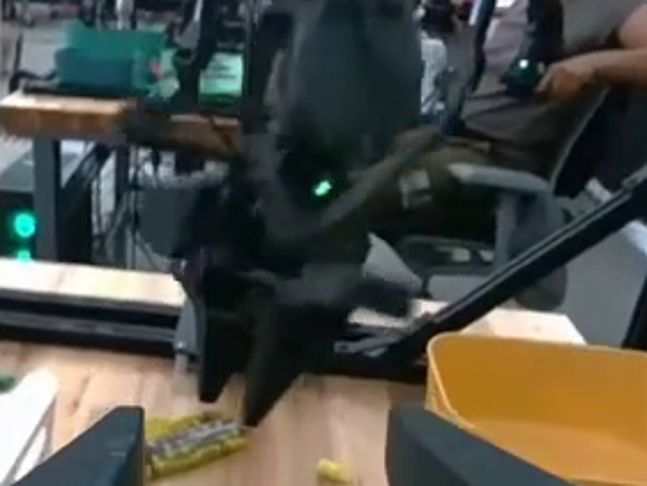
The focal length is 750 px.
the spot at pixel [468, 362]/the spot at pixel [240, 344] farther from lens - the spot at pixel [468, 362]
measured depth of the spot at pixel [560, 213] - 204.3 cm
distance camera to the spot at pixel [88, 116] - 165.4 cm
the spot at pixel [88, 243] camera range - 236.9 cm
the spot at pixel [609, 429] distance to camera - 64.8 cm
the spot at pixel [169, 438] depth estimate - 56.3 cm
